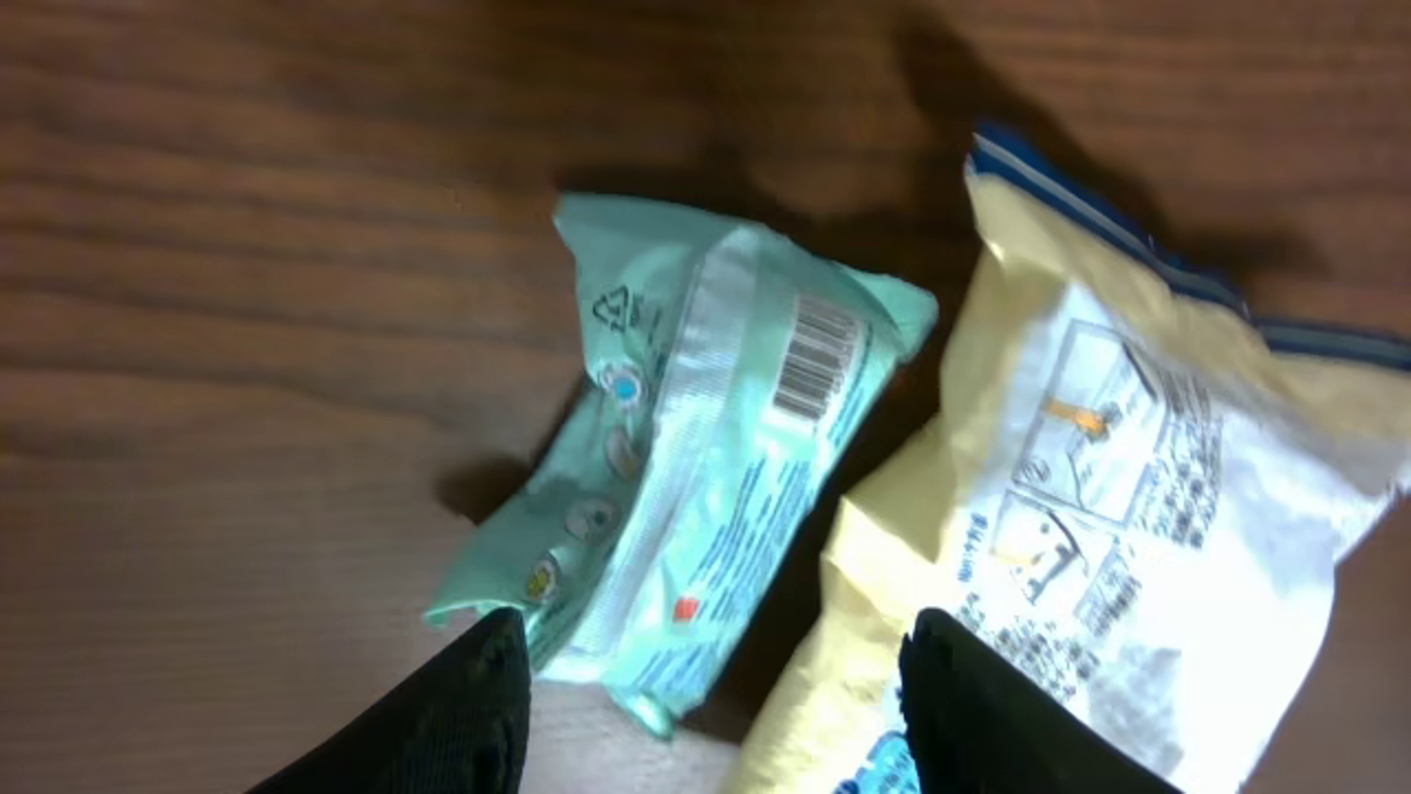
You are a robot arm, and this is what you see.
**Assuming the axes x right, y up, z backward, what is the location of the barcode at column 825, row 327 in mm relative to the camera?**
(23, 14, -142)

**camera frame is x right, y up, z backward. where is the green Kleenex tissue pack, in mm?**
(7, 11, -138)

